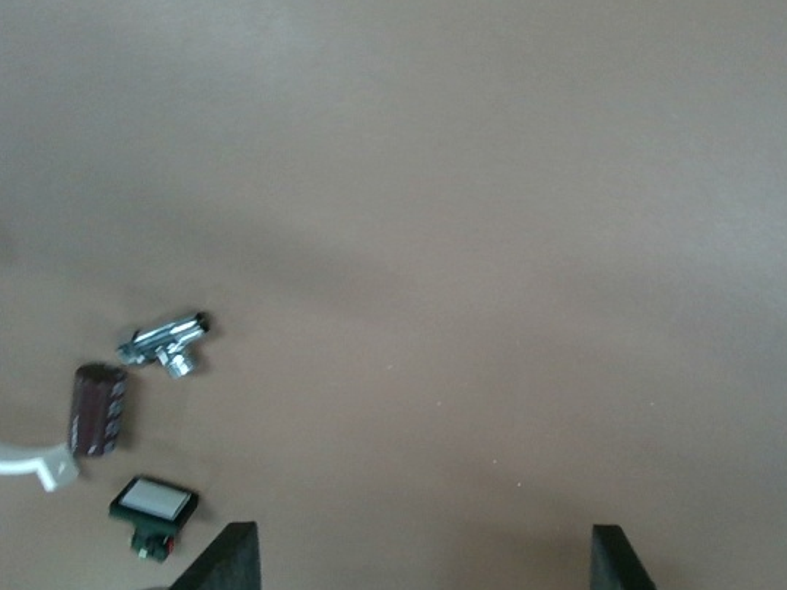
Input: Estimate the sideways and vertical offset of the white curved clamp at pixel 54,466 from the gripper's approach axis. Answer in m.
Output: 0.28 to the left / 0.05 down
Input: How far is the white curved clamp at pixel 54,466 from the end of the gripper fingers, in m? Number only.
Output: 0.37
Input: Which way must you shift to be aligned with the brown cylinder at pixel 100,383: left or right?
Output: left
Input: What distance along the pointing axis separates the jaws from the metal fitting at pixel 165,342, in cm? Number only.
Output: 21
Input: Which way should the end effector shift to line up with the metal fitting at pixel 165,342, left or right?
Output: left
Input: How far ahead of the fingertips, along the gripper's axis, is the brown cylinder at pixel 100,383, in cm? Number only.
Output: 21
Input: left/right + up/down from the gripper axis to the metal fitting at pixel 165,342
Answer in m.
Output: 0.18 to the left / 0.04 up
